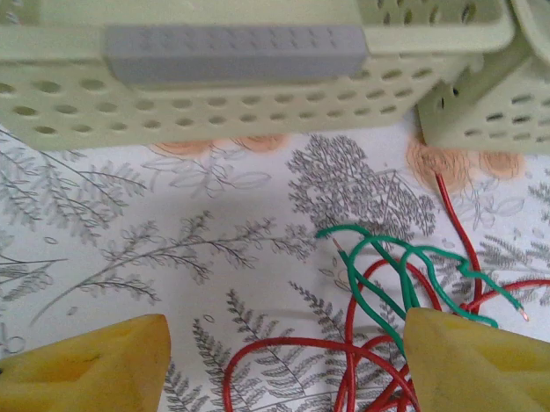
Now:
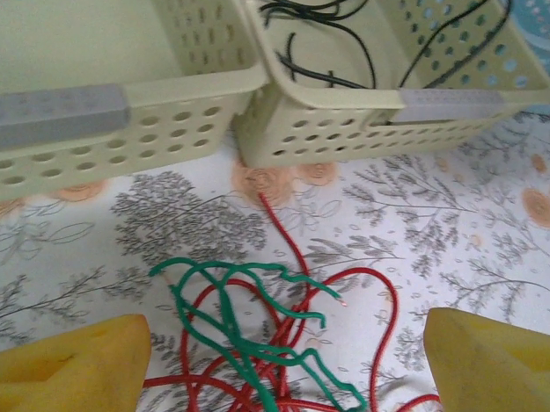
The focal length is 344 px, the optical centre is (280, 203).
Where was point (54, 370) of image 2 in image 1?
on the gripper
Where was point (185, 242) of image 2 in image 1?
[353, 212]
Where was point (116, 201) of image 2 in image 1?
[292, 158]
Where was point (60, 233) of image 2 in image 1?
[240, 179]
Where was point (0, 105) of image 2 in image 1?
[257, 35]
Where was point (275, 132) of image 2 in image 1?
[486, 105]
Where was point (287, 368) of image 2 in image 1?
hidden
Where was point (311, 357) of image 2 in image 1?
hidden
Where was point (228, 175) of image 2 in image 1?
[402, 150]
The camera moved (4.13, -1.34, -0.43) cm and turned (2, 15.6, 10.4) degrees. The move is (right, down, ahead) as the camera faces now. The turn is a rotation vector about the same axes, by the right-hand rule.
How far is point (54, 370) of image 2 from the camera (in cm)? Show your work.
Same point in image 1: it moves with the camera, so can't triangulate
Depth ≈ 7.2 cm
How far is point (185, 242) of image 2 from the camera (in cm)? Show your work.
Same point in image 1: (353, 212)
Lens distortion: small
Without the rotation = (353, 212) rotated by (-2, -15.6, -10.4) degrees = (260, 219)
Disparity in x = 260 - 185 = 75 px
Pixels from centre = 260 - 280 = -20 px
Depth = (focal length × move right - pixels from centre × move ahead) / disparity = (344 × 4.13 - (-20) × (-0.43)) / 75 = (1420.72 - 8.6) / 75 = 1412.12 / 75 = 18.8 cm
